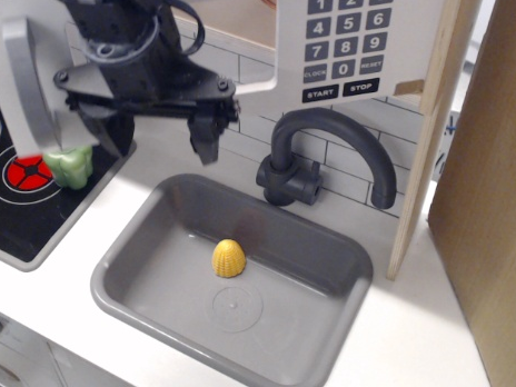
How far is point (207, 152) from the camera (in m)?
0.388
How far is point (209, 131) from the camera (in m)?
0.365
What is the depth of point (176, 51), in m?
0.372
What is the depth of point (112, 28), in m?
0.307
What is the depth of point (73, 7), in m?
0.302
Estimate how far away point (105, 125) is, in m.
0.386
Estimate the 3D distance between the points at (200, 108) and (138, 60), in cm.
5.2
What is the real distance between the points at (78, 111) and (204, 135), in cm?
7.3
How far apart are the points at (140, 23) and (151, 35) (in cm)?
0.7
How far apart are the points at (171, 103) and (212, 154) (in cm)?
4.7
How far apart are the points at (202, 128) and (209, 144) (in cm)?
1.6
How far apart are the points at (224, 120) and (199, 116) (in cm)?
1.5
